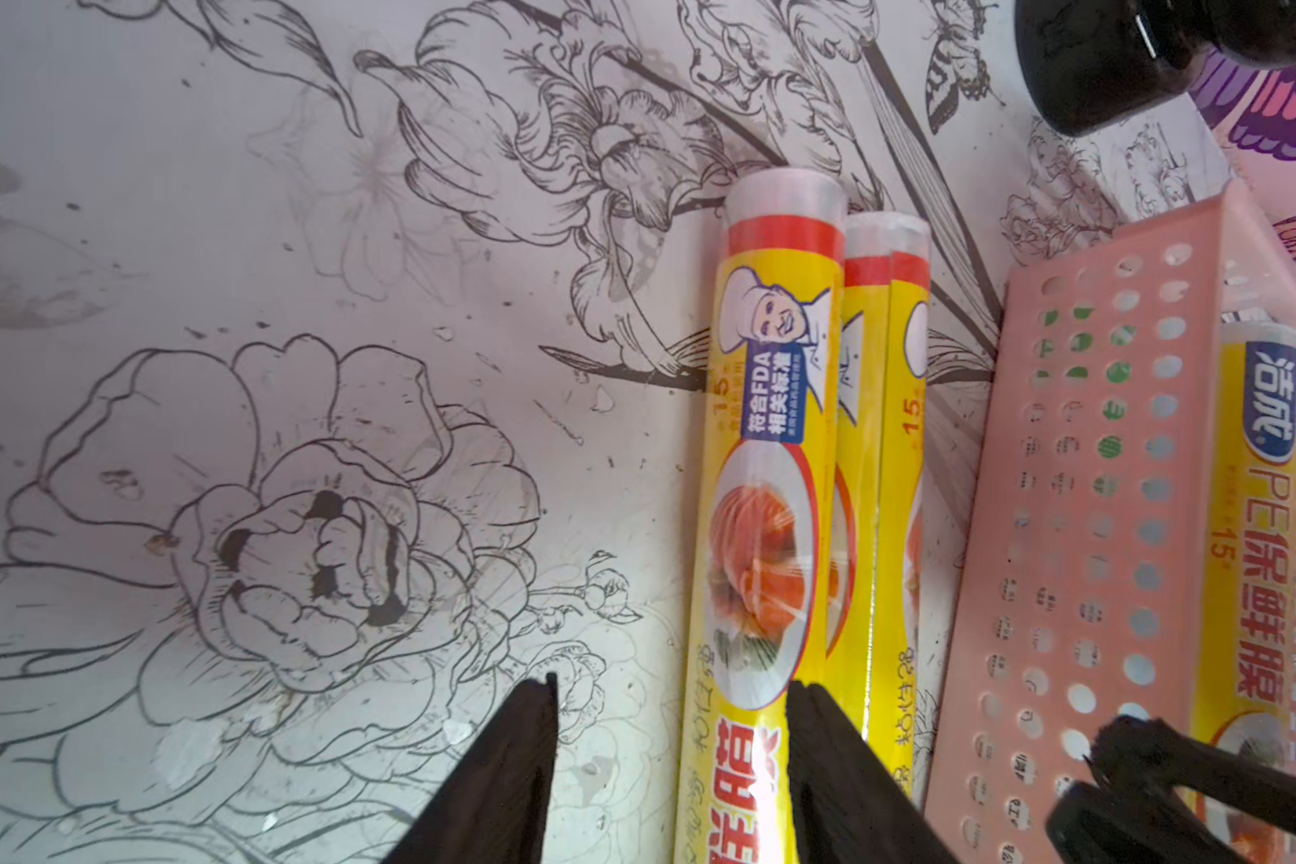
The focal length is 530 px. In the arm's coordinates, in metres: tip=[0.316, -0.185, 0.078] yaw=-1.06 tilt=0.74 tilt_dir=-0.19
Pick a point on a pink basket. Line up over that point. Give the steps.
Pink basket: pixel (1085, 547)
Going straight down, the gripper lands at: (559, 615)
Offset right in the picture ≈ 0.188 m
Offset up in the picture ≈ 0.010 m
Picture right, in the arm's axes = (cos(yaw), sin(yaw)) = (cos(-1.06), sin(-1.06)) = (0.489, -0.872)
Picture up, in the arm's axes = (-sin(yaw), cos(yaw)) = (0.872, 0.489)
Move = offset right × picture right + offset up × picture up = 0.188 × (0.489, -0.872) + 0.010 × (0.872, 0.489) = (0.101, -0.159) m
Target = tip + move = (0.316, -0.185) + (0.101, -0.159) = (0.417, -0.344) m
Distance to move = √(0.101² + (-0.159)²) = 0.188 m
Already lined up (within 0.02 m)? 0.188 ≥ 0.02, so no
